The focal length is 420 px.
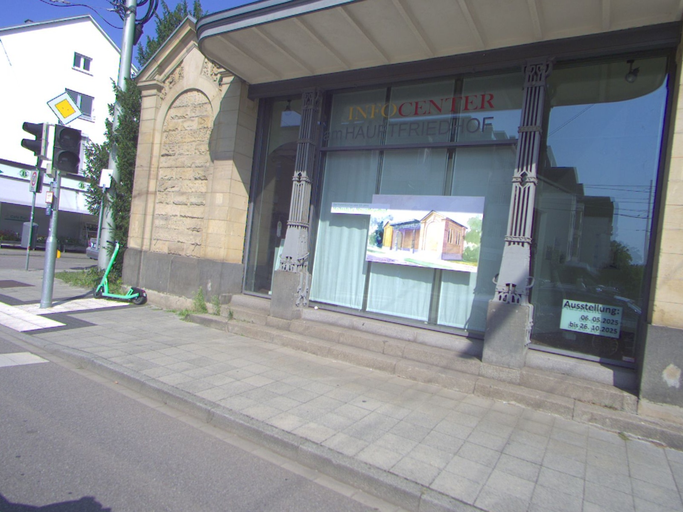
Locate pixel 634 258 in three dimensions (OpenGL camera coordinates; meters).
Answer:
(5.81, -0.05, -8.25)

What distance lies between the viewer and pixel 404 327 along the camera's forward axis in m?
6.05

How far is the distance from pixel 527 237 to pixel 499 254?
71 cm

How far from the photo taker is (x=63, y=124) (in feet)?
24.4

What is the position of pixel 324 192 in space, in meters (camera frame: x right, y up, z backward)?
(-0.30, 1.06, -7.34)

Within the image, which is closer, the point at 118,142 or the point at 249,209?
the point at 249,209

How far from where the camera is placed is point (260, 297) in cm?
763

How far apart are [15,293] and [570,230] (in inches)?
426

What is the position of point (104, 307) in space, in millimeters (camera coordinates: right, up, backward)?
(-4453, -943, -7992)

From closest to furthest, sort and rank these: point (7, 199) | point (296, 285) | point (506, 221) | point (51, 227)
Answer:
1. point (506, 221)
2. point (296, 285)
3. point (7, 199)
4. point (51, 227)

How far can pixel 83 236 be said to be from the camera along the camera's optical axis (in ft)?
73.7

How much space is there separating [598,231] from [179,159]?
8.58 metres

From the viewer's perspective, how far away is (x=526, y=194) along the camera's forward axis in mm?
5098

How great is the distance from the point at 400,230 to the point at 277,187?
20.3 feet

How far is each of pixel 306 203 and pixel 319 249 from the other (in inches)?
34.5

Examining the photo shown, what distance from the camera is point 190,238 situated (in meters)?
8.02

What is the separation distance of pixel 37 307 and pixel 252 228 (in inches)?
158

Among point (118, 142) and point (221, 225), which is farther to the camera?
point (118, 142)

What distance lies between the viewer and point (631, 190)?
27.6 feet

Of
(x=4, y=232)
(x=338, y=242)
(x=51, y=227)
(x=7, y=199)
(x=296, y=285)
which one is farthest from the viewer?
(x=51, y=227)

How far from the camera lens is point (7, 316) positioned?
22.3 feet

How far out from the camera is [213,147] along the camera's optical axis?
7816 mm

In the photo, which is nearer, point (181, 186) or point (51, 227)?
point (181, 186)
